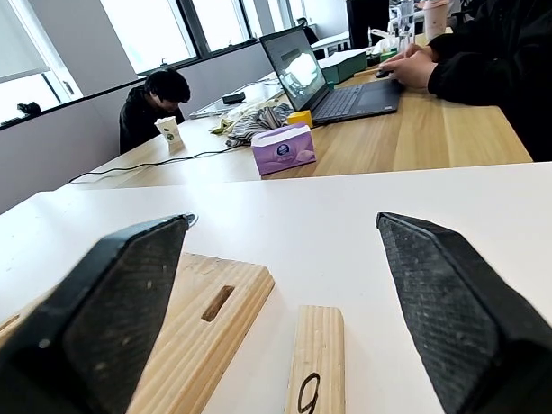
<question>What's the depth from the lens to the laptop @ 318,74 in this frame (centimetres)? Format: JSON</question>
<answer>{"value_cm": 96.4}</answer>
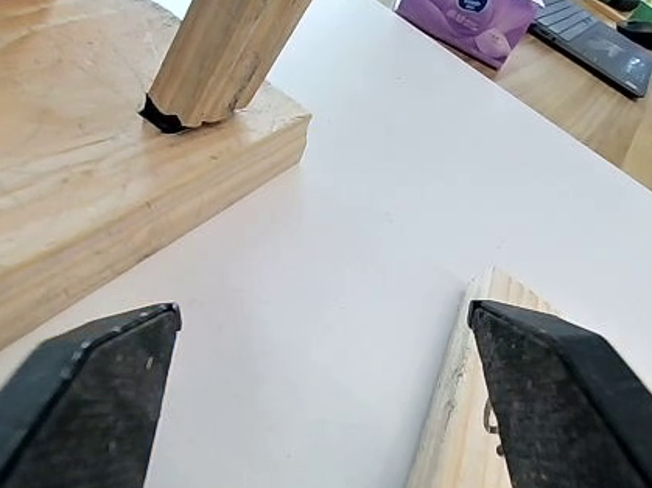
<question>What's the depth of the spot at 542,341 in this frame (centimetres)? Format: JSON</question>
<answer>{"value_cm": 7.3}</answer>
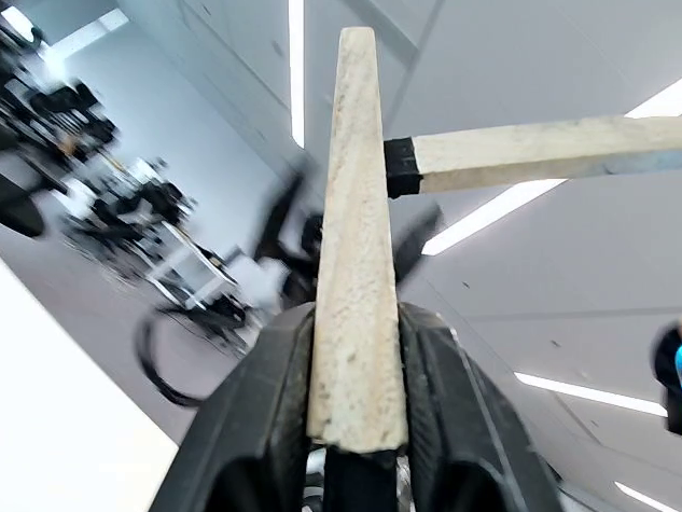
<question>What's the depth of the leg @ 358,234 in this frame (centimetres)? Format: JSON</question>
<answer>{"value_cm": 9.5}</answer>
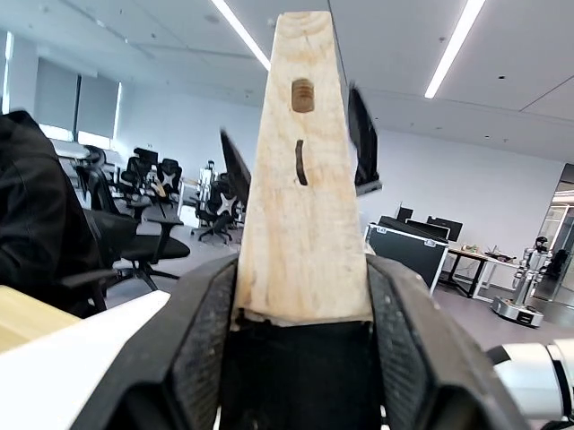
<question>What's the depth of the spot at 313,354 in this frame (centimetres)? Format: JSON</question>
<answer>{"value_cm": 7.4}</answer>
